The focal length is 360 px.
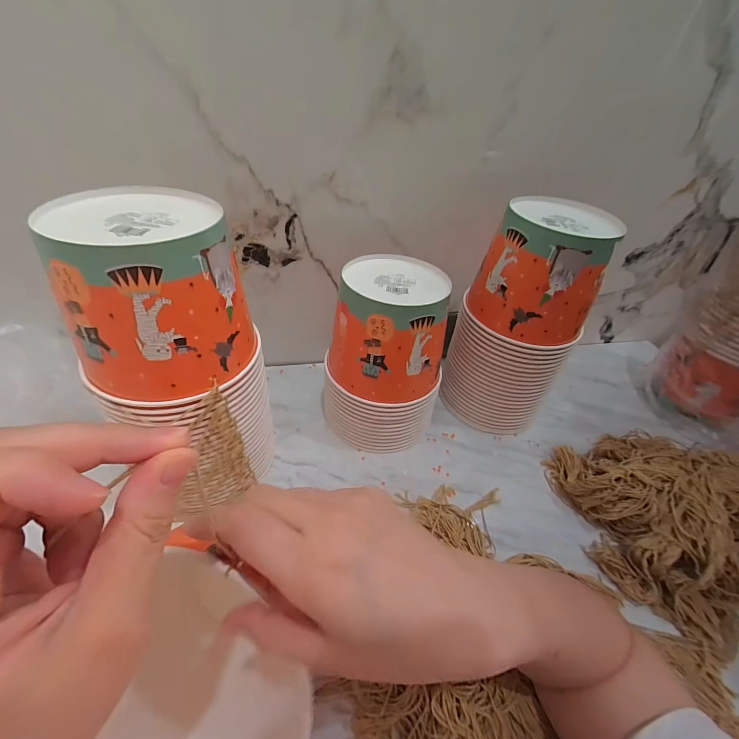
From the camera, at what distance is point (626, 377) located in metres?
0.683

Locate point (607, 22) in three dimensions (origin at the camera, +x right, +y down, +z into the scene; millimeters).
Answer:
(274, -398, 410)

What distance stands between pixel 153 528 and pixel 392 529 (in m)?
0.108

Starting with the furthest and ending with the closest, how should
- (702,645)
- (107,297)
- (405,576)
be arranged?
1. (702,645)
2. (107,297)
3. (405,576)

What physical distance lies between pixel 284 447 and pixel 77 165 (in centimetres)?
40.8

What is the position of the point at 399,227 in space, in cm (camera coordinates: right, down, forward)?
(4.4, -20.8, 52.3)

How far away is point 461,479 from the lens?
484 millimetres

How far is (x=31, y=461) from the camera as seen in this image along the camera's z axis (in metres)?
0.094

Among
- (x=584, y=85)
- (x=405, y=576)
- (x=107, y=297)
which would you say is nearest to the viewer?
(x=405, y=576)

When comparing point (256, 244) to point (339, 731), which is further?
point (256, 244)

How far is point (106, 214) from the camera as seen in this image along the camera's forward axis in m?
0.287

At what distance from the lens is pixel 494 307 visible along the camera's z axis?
0.447m

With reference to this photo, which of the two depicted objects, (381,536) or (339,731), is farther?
(339,731)

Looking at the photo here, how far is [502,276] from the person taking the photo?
1.409 ft

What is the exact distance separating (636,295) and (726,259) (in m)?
0.166

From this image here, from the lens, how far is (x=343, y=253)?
1.715ft

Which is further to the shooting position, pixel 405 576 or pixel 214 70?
pixel 214 70

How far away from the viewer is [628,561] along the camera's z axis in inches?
15.64

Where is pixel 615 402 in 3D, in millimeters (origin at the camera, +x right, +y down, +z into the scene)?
(493, 67, 716)

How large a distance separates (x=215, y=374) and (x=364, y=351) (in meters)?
0.163

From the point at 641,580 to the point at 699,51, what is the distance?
0.639m

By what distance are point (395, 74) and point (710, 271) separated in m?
0.592

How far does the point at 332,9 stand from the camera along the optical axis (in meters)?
0.353
